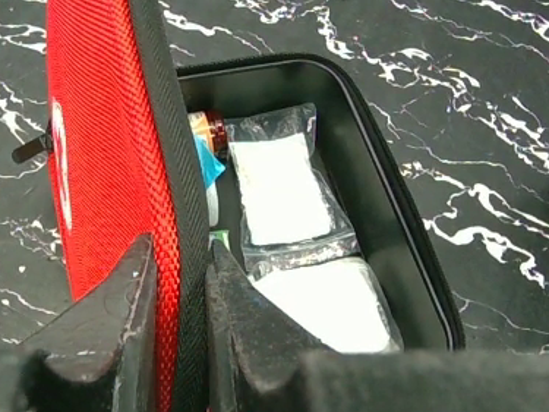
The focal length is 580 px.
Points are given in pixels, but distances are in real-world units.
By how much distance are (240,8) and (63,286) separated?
0.31 meters

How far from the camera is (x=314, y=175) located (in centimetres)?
46.5

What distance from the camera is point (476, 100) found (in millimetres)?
561

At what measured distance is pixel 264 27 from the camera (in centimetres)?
54.5

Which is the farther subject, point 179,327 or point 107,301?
point 179,327

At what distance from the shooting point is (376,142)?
1.375 feet

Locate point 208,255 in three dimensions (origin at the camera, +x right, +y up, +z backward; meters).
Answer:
(-0.014, -0.011, -0.123)

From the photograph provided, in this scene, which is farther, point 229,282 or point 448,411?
point 229,282

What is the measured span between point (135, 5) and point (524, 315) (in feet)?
1.43

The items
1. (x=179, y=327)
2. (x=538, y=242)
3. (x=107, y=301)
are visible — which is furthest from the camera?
(x=538, y=242)

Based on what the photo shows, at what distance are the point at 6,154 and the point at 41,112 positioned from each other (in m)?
0.05

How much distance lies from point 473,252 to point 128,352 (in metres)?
0.46

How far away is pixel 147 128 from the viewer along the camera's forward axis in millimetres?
128

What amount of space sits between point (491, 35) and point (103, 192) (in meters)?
0.54

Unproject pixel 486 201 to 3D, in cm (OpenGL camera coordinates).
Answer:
(17.9, 0.4, -51.9)

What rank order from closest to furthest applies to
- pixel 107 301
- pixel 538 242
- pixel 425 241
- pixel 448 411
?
pixel 448 411 → pixel 107 301 → pixel 425 241 → pixel 538 242

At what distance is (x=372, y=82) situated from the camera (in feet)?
1.79

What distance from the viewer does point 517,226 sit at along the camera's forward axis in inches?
20.30

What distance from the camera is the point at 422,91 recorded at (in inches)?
21.73

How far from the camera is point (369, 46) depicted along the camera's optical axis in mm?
562

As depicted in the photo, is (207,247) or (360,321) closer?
(207,247)

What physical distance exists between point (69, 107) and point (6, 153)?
12.19 inches

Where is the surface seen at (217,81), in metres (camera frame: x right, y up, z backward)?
(-0.043, 0.093, -0.426)
